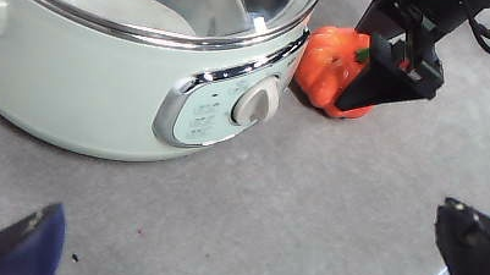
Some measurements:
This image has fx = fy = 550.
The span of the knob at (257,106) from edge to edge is 3.6 centimeters.
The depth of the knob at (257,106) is 35.0 centimeters.
